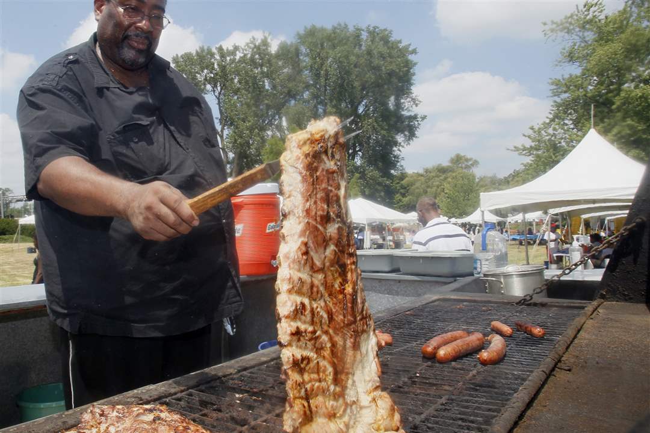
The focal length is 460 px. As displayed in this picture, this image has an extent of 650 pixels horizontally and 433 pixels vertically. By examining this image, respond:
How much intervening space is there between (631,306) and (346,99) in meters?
3.41

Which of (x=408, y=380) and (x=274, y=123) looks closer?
(x=408, y=380)

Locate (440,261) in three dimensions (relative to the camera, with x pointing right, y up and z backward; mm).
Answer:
(1423, -557, -5676)

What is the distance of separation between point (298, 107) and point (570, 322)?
2.78m

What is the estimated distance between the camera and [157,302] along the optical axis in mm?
2354

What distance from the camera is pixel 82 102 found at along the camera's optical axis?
2324 millimetres

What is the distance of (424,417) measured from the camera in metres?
1.86

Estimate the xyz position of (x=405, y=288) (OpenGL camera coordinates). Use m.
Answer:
(1.08, -0.96, -6.14)

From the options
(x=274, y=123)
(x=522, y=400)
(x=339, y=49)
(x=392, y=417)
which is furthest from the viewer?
(x=339, y=49)

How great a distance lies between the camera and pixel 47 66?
2307mm

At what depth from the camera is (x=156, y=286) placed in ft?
7.72

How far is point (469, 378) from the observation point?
2393 mm

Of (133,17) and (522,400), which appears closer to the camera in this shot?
(522,400)

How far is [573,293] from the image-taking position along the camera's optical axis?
5602 mm

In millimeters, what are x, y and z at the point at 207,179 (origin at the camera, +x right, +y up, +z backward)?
(-660, 206, -2580)

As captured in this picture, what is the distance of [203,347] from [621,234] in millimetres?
3429

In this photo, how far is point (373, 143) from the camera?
5539mm

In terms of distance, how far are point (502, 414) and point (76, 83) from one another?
8.09 ft

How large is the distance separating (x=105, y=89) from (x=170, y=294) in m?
1.15

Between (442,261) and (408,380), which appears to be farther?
(442,261)

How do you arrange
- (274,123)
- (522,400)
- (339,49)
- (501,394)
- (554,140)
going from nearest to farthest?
(522,400)
(501,394)
(274,123)
(339,49)
(554,140)

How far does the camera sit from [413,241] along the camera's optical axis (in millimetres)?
8164

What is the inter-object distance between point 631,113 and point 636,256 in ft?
85.6
